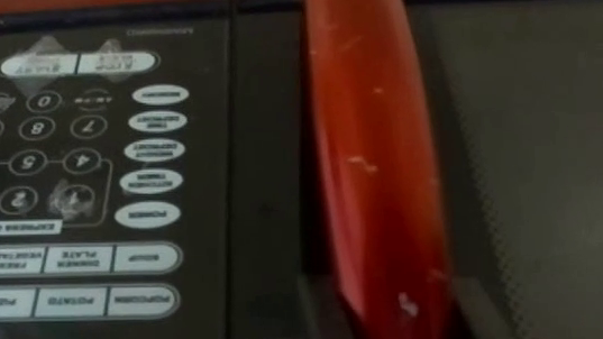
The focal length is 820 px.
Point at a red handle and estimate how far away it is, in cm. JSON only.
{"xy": [369, 127], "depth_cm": 17.2}
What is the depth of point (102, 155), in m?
0.24
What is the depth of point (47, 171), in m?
0.23
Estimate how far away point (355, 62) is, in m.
0.18
